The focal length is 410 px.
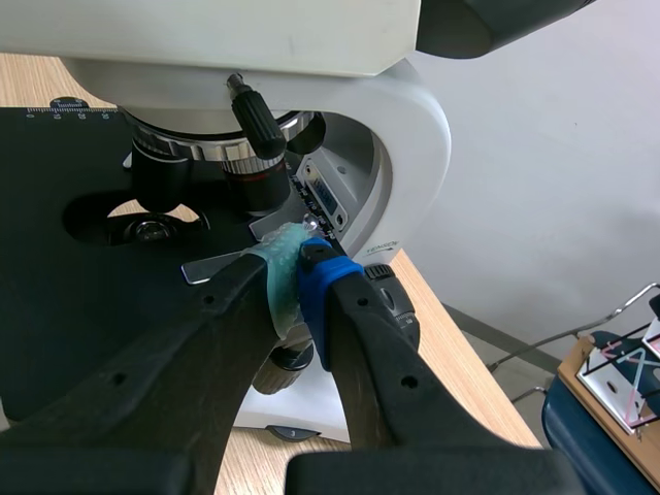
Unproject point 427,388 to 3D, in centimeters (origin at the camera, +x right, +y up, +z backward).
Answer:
(1.5, -2.3, -6.6)

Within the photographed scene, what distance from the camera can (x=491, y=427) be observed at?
0.401 meters

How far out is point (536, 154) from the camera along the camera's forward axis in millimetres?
1011

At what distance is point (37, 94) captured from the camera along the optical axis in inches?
16.87

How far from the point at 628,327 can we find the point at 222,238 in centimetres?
142.8

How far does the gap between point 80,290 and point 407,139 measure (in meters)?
0.134

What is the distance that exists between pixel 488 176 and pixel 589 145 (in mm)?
242

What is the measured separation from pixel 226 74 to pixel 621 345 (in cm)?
119.5

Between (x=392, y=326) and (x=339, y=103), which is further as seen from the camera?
(x=339, y=103)

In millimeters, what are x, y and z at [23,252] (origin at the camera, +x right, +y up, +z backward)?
(-110, -2, -140)

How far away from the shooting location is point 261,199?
0.566ft

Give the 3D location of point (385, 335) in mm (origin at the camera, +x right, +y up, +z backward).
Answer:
(9, -18, -79)

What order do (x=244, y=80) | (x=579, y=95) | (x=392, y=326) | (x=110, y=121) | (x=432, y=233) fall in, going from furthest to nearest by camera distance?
(x=432, y=233)
(x=579, y=95)
(x=110, y=121)
(x=244, y=80)
(x=392, y=326)

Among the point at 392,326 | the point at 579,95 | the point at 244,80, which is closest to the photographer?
the point at 392,326

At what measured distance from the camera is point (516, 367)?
1.587 metres

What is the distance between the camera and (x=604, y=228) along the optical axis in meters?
1.119

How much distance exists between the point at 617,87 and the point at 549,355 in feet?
3.478

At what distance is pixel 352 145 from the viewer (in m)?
0.219

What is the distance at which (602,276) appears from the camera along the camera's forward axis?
1.236 metres

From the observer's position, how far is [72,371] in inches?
4.84

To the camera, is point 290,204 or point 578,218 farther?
point 578,218

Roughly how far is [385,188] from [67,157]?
141 mm

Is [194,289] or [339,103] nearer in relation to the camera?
[339,103]
